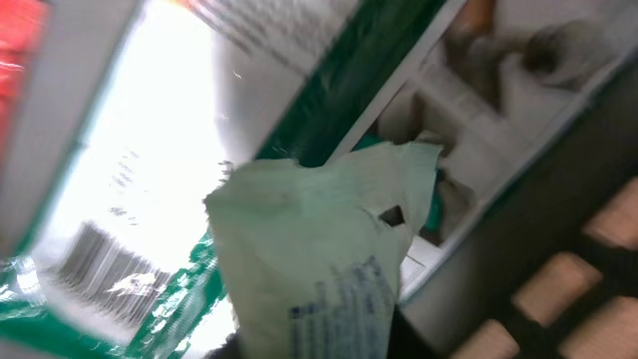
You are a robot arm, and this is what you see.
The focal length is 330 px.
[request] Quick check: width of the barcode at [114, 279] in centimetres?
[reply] 3.5 centimetres.
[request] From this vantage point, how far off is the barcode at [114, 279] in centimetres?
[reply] 12.0 centimetres.
